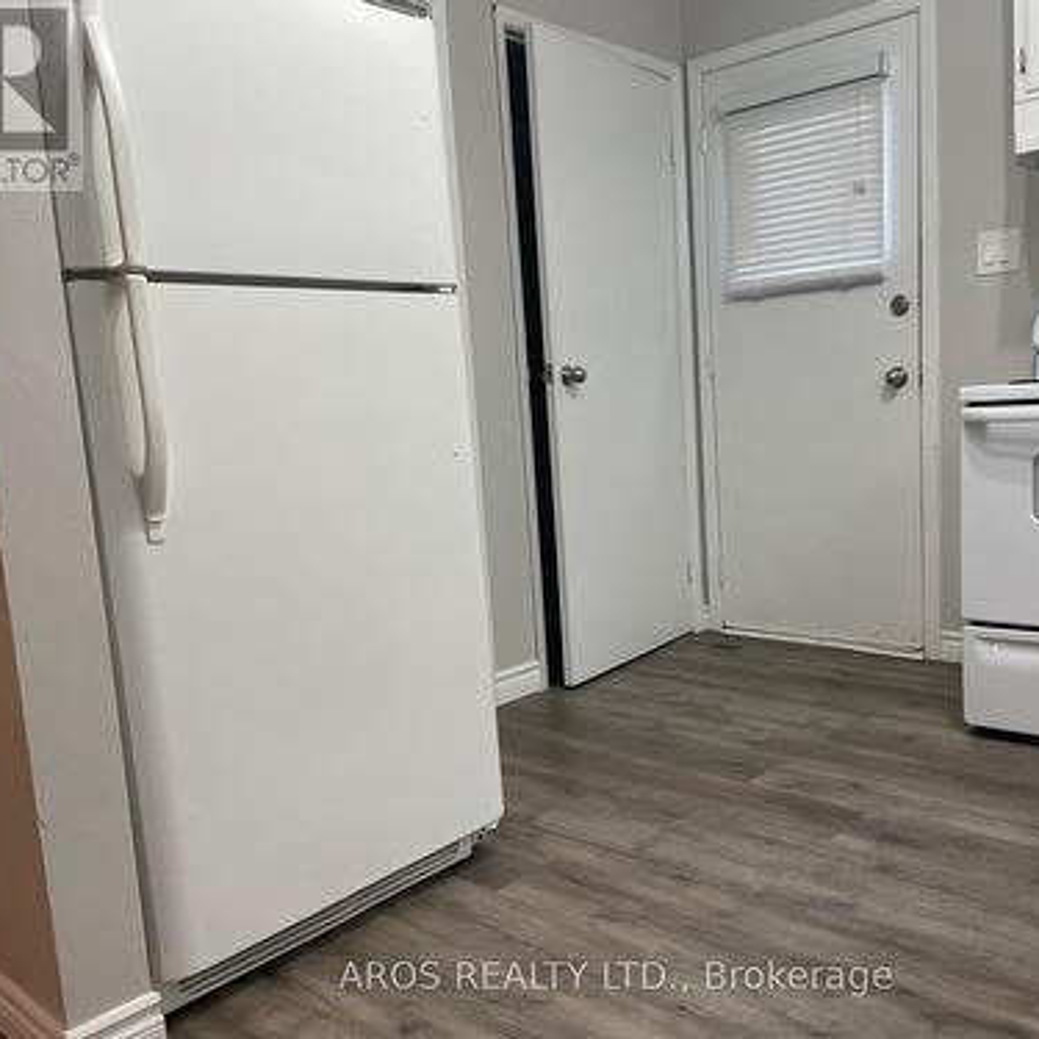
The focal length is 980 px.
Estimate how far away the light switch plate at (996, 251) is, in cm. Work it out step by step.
Edges: (998, 227), (998, 275)
Physical span ≈ 13.6 cm
Span in pixels = 275 − 227 = 48 px
Depth = focal length × physical span ÷ span in pixels = 980 × 13.6 ÷ 48 = 277.7 cm
